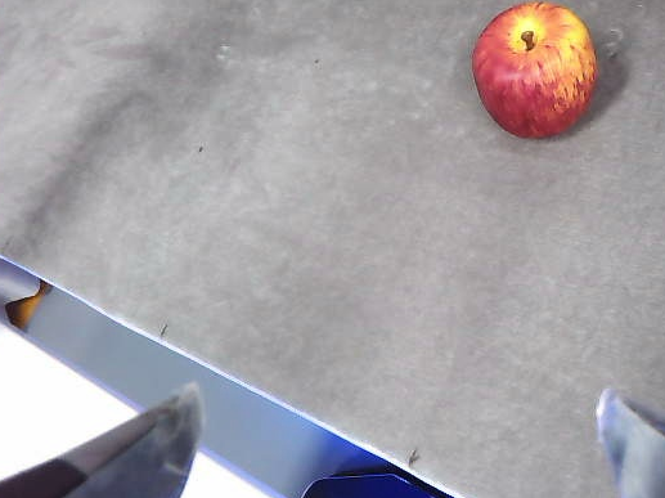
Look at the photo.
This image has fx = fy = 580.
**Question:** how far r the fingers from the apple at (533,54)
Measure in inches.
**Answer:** 10.4 inches

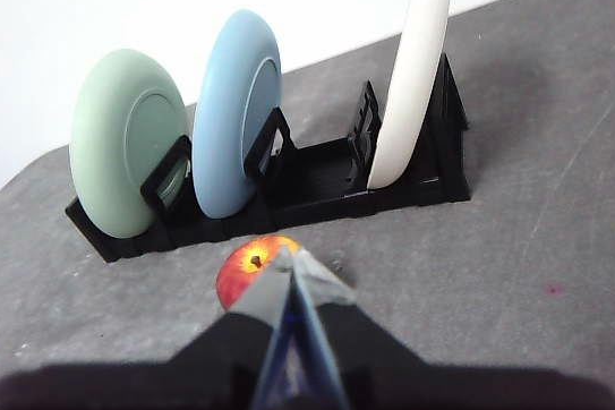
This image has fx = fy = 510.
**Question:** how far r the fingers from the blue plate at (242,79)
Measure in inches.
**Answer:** 11.6 inches

